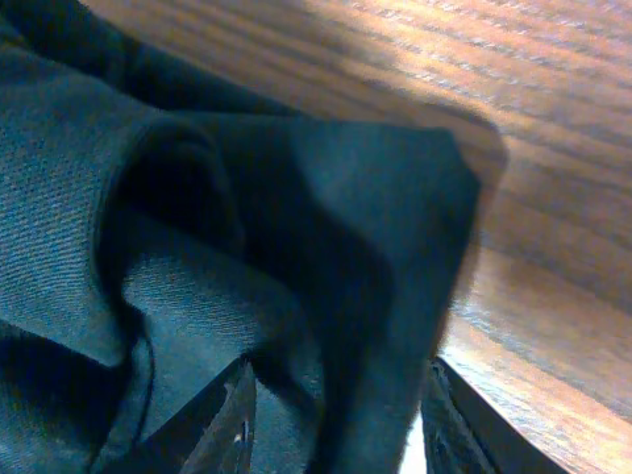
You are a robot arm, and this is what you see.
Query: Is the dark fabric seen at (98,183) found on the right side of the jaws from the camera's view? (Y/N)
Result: N.
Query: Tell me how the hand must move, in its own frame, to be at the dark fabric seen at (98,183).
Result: 4.7 cm left, 4.6 cm up and 0.7 cm forward.
